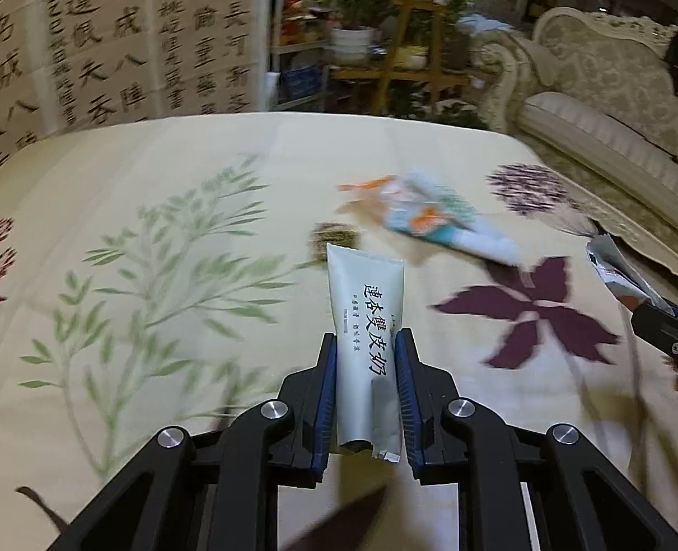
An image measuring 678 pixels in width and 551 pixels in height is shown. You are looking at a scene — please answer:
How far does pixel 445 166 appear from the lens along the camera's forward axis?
31.0 centimetres

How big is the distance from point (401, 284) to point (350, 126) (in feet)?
0.890

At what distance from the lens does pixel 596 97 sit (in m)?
1.327

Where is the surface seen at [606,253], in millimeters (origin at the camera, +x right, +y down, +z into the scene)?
(140, -10, 140)

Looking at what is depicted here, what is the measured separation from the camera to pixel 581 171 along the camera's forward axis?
1.187 meters

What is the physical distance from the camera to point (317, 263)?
0.214 metres

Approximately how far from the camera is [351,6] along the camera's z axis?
93.8 cm

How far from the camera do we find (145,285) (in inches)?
7.56

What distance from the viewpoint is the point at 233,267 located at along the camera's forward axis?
0.208 meters

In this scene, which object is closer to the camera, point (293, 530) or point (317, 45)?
point (293, 530)

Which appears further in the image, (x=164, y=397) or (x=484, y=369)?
(x=484, y=369)

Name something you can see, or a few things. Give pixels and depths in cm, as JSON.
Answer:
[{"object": "pale tube", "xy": [365, 330], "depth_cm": 12.2}, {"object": "floral tablecloth", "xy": [138, 196], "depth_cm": 25.4}, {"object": "crumpled silver wrapper", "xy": [613, 266], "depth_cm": 13.7}]

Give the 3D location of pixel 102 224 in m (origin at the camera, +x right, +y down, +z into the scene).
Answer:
(-0.192, -0.038, 0.227)

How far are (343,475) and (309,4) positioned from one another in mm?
1760

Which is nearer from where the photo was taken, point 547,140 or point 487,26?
point 547,140

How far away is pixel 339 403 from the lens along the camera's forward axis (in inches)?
4.20

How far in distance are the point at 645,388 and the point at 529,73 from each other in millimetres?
1539

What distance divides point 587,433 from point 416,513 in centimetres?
10.5
